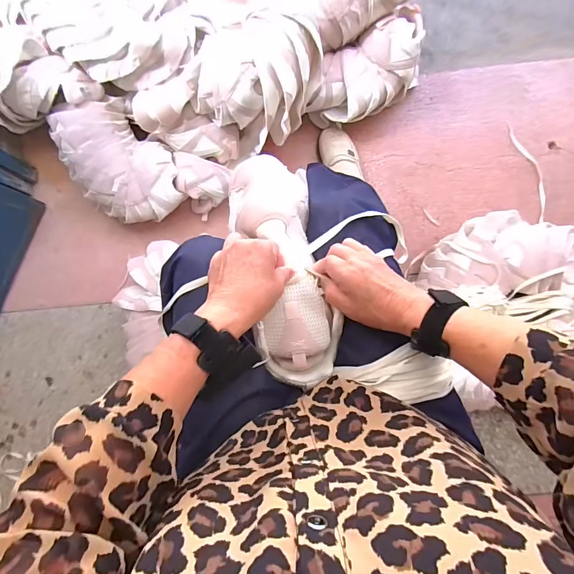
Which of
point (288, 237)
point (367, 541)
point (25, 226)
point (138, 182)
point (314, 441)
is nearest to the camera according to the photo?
point (367, 541)

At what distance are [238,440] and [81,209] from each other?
30.54 inches

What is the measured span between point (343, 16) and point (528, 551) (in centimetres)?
87.6

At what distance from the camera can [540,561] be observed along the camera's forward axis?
0.169 meters

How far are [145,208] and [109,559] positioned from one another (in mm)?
720

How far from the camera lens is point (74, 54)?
2.444 feet

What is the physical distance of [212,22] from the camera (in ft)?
2.564

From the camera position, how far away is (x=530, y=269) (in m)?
0.739

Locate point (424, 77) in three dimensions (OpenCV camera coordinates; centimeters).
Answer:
(35.3, -53.8, 92.1)

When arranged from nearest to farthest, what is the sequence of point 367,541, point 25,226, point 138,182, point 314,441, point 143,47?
1. point 367,541
2. point 314,441
3. point 143,47
4. point 138,182
5. point 25,226

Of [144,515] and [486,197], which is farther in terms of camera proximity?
[486,197]

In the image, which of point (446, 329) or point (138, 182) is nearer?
point (446, 329)

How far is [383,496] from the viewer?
216 millimetres

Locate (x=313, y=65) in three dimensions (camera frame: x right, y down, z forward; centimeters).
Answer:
(5.4, -45.3, 73.4)

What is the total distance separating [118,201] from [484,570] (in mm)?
859

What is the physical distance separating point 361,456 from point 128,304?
60.2cm

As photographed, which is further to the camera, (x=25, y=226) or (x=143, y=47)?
(x=25, y=226)

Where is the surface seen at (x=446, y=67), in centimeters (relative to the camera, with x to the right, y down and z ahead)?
(41.6, -57.3, 93.5)

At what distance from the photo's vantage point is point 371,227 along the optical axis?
0.457m

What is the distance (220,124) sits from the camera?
766 mm

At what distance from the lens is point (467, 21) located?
0.935m

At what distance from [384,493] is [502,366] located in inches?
5.39

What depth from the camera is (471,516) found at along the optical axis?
193mm
